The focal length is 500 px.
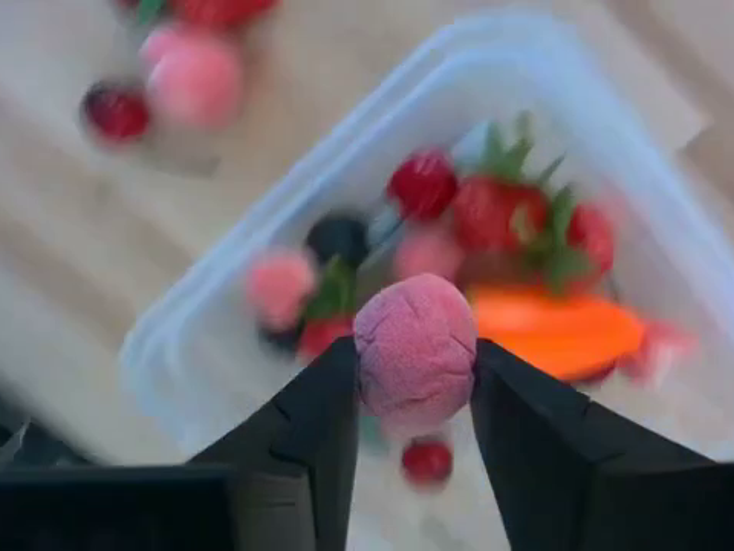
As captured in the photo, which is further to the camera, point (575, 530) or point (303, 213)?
point (303, 213)

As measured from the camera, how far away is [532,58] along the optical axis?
177 mm

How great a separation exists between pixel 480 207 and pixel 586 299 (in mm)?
55

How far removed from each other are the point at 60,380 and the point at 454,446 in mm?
204

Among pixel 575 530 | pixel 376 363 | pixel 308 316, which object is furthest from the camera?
pixel 308 316

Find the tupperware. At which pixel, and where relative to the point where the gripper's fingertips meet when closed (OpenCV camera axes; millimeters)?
[717,345], offset (135, 11, 95)

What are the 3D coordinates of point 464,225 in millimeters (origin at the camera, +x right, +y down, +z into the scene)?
(33, -17, 167)

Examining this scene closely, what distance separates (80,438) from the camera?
0.271 m

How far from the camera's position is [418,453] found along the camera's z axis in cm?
22.5

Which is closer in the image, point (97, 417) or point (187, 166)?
point (187, 166)

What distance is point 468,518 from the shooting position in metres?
0.253

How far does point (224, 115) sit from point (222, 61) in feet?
0.060

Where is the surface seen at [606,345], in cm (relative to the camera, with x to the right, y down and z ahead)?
(8.8, 2.5, 17.9)

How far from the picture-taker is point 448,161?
179 mm

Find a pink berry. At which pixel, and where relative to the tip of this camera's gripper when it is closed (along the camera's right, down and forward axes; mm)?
(415, 351), offset (-4, -4, -14)

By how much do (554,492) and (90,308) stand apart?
23.6 centimetres

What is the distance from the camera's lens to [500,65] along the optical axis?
0.588ft

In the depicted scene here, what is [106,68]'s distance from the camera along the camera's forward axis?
20.2 cm

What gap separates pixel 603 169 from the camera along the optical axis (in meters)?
0.187
